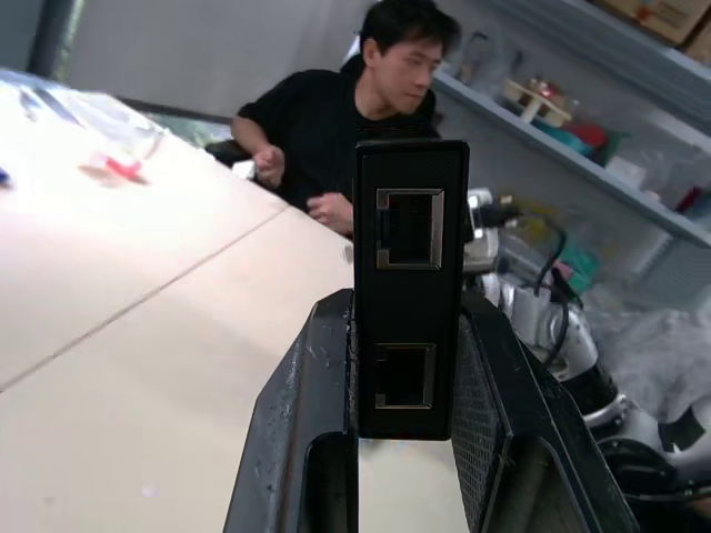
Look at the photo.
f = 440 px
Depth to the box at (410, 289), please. Maybe 3.3 inches.
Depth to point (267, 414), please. Maybe 2.6 inches.
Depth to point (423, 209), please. Maybe 3.2 inches.
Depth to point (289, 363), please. Maybe 2.9 inches.
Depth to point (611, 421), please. Maybe 15.8 inches.
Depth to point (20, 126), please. Maybe 21.4 inches.
